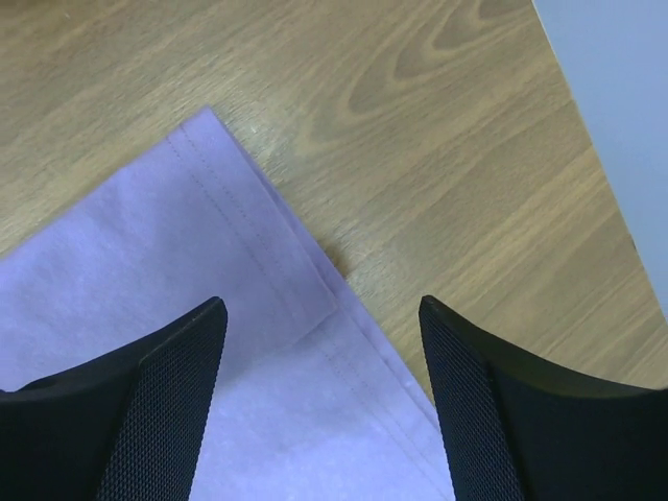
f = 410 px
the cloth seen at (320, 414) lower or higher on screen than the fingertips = lower
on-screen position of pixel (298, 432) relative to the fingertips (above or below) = below
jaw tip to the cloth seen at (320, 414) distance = 2.8 in
